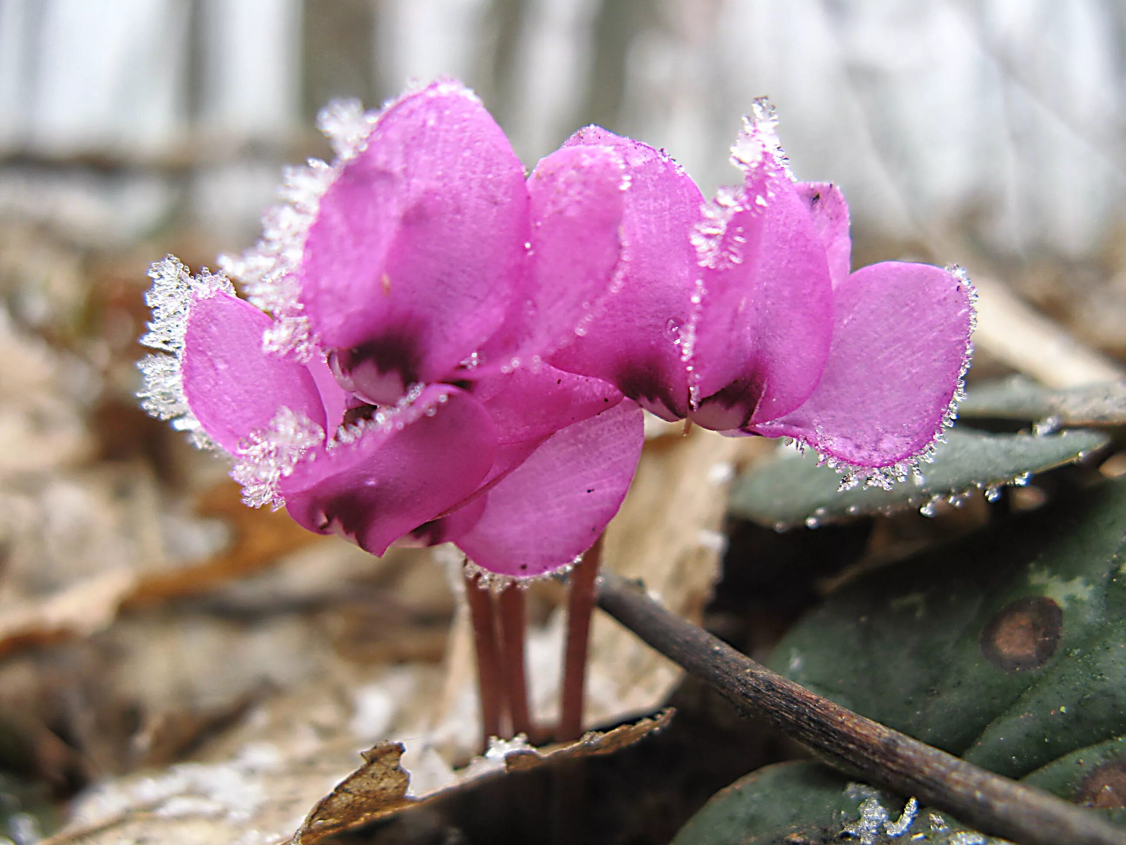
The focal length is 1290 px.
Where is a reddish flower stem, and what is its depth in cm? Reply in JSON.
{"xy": [577, 640], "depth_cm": 6.7}
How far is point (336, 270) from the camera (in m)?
0.050
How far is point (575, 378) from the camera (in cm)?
5.5
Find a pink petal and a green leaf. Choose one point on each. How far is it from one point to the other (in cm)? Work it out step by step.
Pink petal: at (418, 244), depth ≈ 5.0 cm
Green leaf: at (942, 479), depth ≈ 6.1 cm
Gap across the image ≈ 2.5 cm
Depth gap = 6.1 - 5.0 = 1.1 cm
Straight-line distance = sqrt(gap across the image^2 + depth gap^2) = sqrt(2.5^2 + 1.1^2) = 2.7 cm
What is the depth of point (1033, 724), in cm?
5.7
